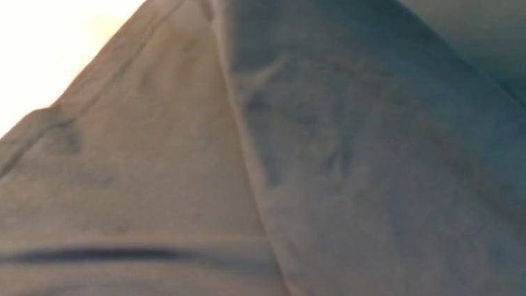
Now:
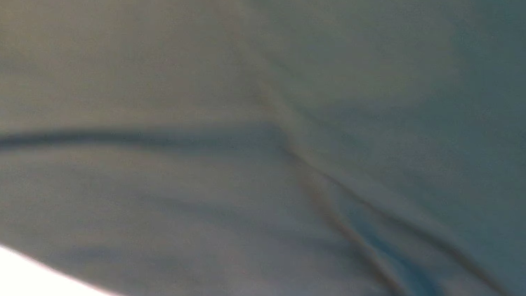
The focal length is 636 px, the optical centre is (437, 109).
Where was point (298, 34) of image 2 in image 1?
[380, 175]
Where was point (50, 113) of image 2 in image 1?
[143, 235]
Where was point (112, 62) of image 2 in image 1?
[206, 191]
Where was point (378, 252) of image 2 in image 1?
out of view
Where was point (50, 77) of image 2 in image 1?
[148, 201]
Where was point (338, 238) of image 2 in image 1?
out of view
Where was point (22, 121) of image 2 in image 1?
[116, 240]
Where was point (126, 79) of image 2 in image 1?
[216, 207]
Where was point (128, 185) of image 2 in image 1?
out of view
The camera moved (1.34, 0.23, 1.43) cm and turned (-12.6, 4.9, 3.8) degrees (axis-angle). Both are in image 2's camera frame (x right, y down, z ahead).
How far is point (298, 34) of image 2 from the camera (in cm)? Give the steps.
Same point in image 1: (380, 175)
Lens distortion: small
Corrected for the turn = (380, 175) rotated by (12.6, -4.9, -3.8) degrees = (324, 40)
Shift in x = 324 - 298 = 26 px
Pixels from centre = 324 - 437 = -113 px
Depth = (focal length * move right - pixels from centre * move ahead) / shift = (636 * 1.34 - (-113) * 1.43) / 26 = (852.24 - (-161.59)) / 26 = 1013.83 / 26 = 39.0 cm
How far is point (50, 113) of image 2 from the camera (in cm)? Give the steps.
Same point in image 1: (143, 235)
Lens distortion: small
Corrected for the turn = (143, 235) rotated by (12.6, -4.9, -3.8) degrees = (86, 117)
Shift in x = 86 - 50 = 36 px
Pixels from centre = 86 - 437 = -351 px
Depth = (focal length * move right - pixels from centre * move ahead) / shift = (636 * 1.34 - (-351) * 1.43) / 36 = (852.24 - (-501.93)) / 36 = 1354.17 / 36 = 37.6 cm
